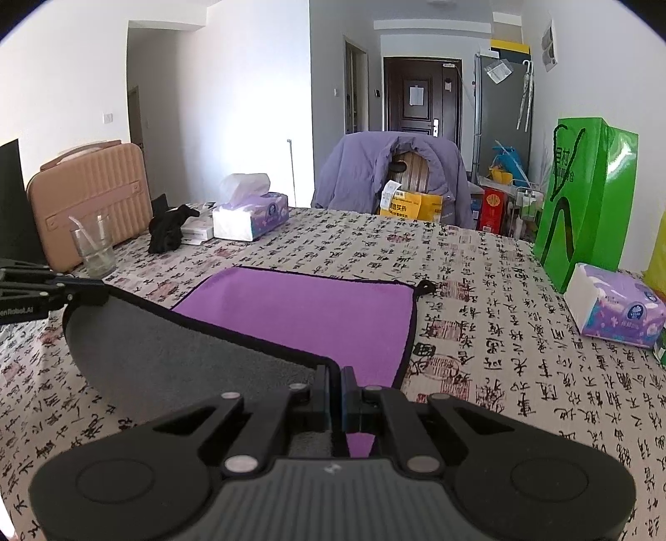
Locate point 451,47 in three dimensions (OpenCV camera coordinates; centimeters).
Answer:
(170.7, -369.7, 315.6)

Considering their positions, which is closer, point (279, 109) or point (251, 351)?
point (251, 351)

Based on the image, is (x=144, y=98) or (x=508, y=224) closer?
(x=508, y=224)

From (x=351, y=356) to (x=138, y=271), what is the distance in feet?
1.41

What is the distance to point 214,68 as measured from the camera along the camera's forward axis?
256.2 cm

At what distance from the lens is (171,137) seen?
3.28 meters

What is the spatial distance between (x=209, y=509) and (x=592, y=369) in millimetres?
370

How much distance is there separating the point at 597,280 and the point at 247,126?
3.36 m

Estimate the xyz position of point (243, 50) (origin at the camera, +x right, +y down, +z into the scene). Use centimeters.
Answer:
(-95.0, -260.0, 233.9)

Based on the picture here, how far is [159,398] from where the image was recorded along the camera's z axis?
0.518 ft

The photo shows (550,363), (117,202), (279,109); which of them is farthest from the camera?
(279,109)

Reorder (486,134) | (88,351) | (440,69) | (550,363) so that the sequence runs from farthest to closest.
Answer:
(440,69), (486,134), (550,363), (88,351)

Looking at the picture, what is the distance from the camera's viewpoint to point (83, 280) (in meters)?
0.20

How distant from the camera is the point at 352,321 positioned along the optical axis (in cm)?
33.3

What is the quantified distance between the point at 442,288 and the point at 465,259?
11.8 centimetres

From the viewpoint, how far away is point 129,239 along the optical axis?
2.112ft

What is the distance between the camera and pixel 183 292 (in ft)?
1.35

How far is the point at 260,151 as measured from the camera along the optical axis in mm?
2919

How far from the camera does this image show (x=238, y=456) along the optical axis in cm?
5.7

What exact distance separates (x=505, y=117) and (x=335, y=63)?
6.033ft

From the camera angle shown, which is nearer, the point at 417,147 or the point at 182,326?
the point at 182,326

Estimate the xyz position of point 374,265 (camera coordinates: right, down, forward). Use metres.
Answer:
(0.061, -0.053, 0.466)

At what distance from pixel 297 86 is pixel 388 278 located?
2.82 meters
